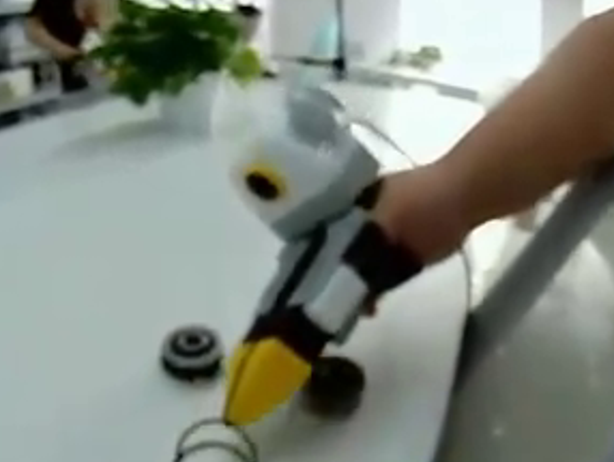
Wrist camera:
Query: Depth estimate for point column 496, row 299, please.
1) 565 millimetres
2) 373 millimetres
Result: 2
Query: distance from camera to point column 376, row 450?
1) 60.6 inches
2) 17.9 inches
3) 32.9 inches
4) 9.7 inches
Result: 4
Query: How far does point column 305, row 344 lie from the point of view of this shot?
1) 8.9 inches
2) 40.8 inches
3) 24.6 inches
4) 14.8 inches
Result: 1
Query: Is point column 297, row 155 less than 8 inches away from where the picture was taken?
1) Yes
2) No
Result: 2
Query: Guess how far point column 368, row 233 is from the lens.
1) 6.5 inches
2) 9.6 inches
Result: 2
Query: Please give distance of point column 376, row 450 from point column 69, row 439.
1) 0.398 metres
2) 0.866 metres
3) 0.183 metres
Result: 3
